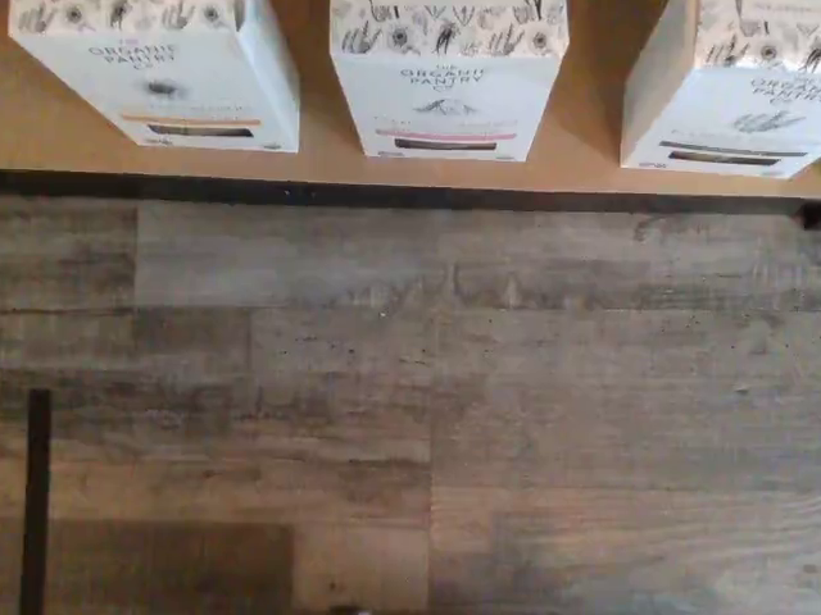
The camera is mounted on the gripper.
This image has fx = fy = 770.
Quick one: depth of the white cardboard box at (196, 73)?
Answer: 44.5 cm
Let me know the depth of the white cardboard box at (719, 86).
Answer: 41.2 cm
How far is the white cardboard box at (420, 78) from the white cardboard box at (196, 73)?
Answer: 13.1 cm
